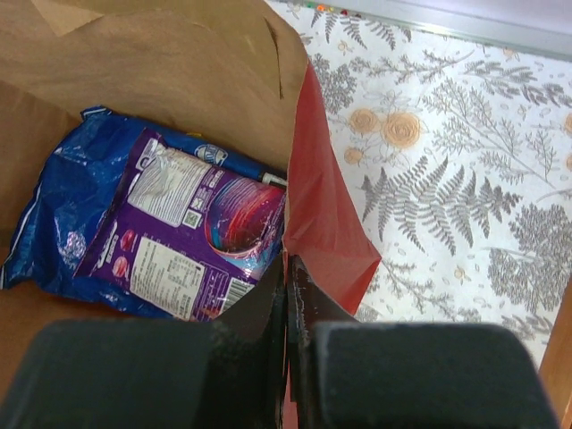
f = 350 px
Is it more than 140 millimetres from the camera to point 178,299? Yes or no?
Yes.

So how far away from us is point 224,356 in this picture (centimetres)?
3.4 centimetres.

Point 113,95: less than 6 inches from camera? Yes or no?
No.

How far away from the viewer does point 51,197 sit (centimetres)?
29.1 centimetres.

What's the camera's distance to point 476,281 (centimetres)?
34.6 centimetres.

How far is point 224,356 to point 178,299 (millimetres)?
247 millimetres.

